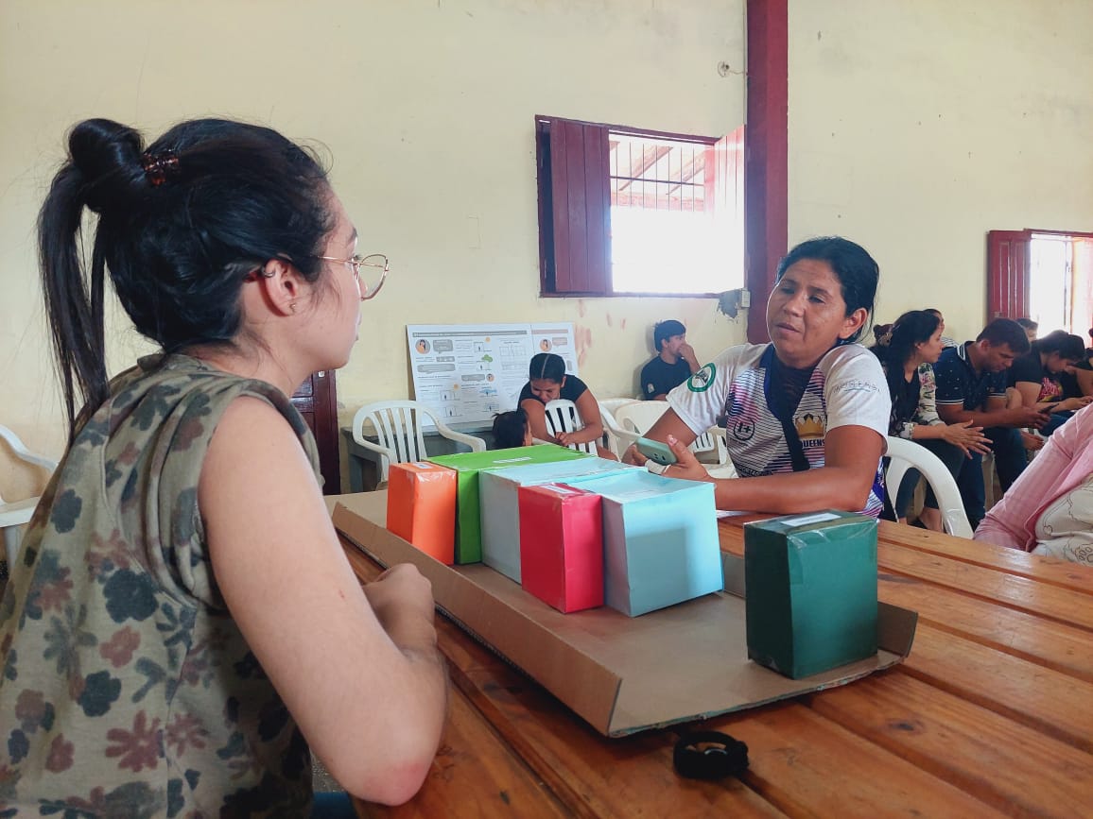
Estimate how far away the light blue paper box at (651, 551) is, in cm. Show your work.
Edges: (630, 468), (660, 610)
True size ≈ 16.6 cm
Apparent size = √((660 - 630)² + (610 - 468)²) = 145 px
Focal length ≈ 700 px
Distance = focal length · true size / apparent size = 700 · 16.6 / 145 = 80.1 cm
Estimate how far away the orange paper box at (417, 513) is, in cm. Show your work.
Edges: (427, 462), (428, 555)
True size ≈ 13.6 cm
Apparent size = √((428 - 427)² + (555 - 462)²) = 93 px
Distance = focal length · true size / apparent size = 700 · 13.6 / 93 = 102.4 cm
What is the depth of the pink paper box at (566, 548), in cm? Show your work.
Edges: (559, 483), (563, 613)
True size ≈ 14.9 cm
Apparent size = √((563 - 559)² + (613 - 483)²) = 130 px
Distance = focal length · true size / apparent size = 700 · 14.9 / 130 = 80.2 cm
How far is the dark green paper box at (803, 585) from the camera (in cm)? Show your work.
Edges: (809, 513), (808, 677)
True size ≈ 15.3 cm
Apparent size = √((809 - 808)² + (677 - 513)²) = 164 px
Distance = focal length · true size / apparent size = 700 · 15.3 / 164 = 65.3 cm
